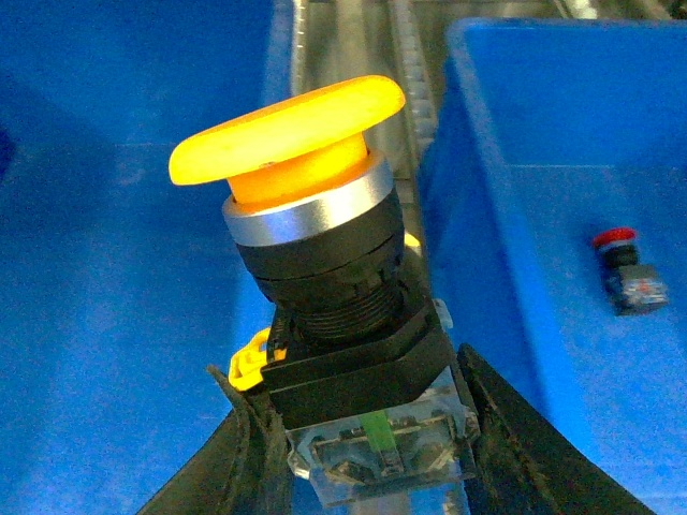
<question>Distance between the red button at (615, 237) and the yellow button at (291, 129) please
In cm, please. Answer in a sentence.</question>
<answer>The distance separating the red button at (615, 237) and the yellow button at (291, 129) is roughly 41.4 centimeters.</answer>
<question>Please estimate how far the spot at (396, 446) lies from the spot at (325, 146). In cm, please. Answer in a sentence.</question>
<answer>Going straight from the spot at (396, 446) to the spot at (325, 146) covers 5.8 centimeters.</answer>
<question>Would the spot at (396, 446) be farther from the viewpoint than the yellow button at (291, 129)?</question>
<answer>Yes.</answer>
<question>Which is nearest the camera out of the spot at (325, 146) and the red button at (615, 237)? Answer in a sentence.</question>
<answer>Measured from the camera, the closer of the spot at (325, 146) and the red button at (615, 237) is the spot at (325, 146).</answer>
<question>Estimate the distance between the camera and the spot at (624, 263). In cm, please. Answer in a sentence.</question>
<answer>Relative to the camera, the spot at (624, 263) sits at a depth of 37.6 centimeters.</answer>
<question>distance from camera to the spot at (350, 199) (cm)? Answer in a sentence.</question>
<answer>Relative to the camera, the spot at (350, 199) sits at a depth of 6.7 centimeters.</answer>
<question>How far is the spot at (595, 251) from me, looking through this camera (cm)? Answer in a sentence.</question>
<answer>Measured from the camera, the spot at (595, 251) is 40.4 centimeters away.</answer>
